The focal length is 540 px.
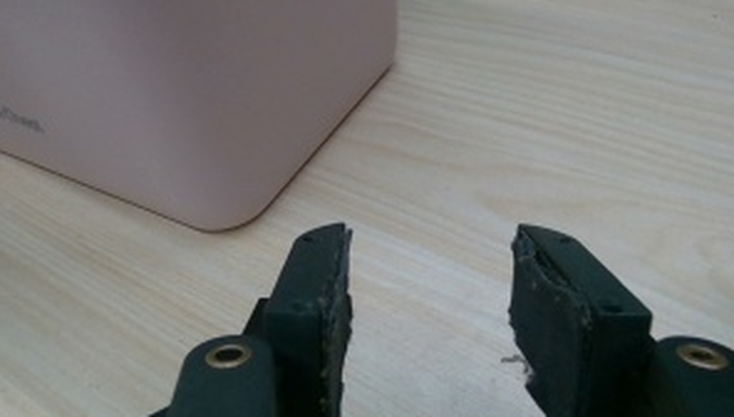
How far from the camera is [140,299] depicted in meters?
0.186

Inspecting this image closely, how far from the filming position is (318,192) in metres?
0.217

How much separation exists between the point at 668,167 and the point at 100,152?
0.706 ft

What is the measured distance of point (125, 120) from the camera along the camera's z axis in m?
0.171

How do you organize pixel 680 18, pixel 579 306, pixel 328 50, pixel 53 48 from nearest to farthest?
pixel 579 306 < pixel 53 48 < pixel 328 50 < pixel 680 18

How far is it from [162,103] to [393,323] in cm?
9.7

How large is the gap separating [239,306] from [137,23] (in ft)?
0.296

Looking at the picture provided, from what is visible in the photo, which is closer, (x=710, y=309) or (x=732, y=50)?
(x=710, y=309)

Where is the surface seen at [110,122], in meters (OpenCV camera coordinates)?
(-0.082, -0.027, 0.176)

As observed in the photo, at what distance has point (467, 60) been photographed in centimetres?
27.7

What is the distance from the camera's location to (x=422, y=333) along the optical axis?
0.168 m

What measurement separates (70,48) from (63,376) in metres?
0.099

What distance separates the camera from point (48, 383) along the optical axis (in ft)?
0.545

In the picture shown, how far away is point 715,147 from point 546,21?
12.1 cm

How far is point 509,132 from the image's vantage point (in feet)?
0.767

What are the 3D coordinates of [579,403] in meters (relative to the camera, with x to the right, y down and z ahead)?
(0.030, 0.028, 0.074)

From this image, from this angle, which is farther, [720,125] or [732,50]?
[732,50]

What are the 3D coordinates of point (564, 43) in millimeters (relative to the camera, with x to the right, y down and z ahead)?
(103, -86, 281)

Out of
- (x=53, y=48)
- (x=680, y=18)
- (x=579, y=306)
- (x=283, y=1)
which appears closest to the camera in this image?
(x=579, y=306)

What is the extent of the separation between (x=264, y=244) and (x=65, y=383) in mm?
76

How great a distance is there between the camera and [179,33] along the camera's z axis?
0.150 meters

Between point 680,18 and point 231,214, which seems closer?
point 231,214

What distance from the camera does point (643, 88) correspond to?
0.817 feet
